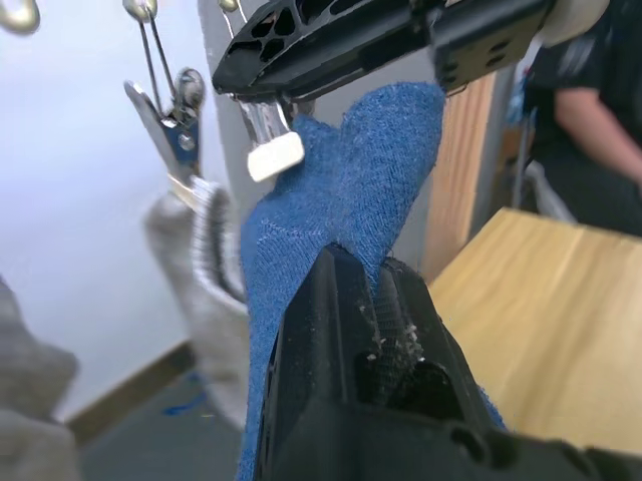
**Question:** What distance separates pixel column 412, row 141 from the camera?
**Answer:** 0.095 m

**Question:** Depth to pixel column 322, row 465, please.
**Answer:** 0.044 m

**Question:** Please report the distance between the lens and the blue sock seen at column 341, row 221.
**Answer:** 0.094 m

